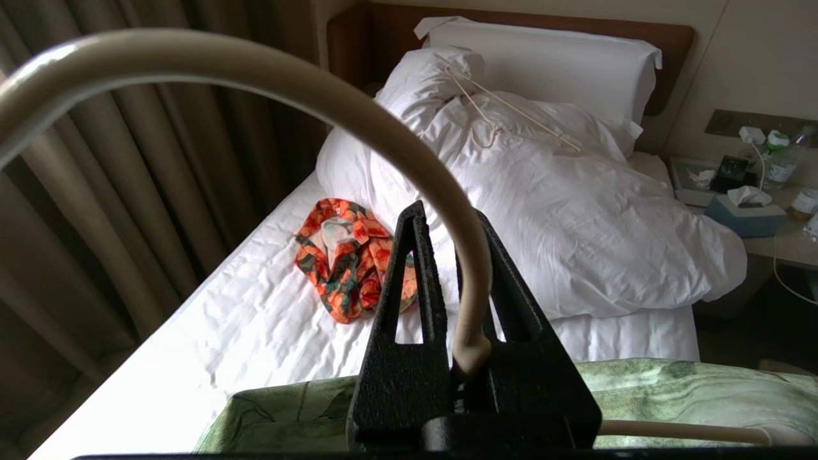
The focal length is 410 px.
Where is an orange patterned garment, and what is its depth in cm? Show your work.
Pixel: (345, 240)
Opposite edges: (310, 280), (384, 230)
Span in pixels = √((384 − 310)² + (280 − 230)²) = 89 px
Actual span ≈ 23.0 cm
Depth = focal length × actual span ÷ span in pixels = 410 × 23.0 ÷ 89 = 106.0 cm
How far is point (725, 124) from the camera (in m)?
1.44
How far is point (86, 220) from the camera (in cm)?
130.4
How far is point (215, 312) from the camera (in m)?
0.99
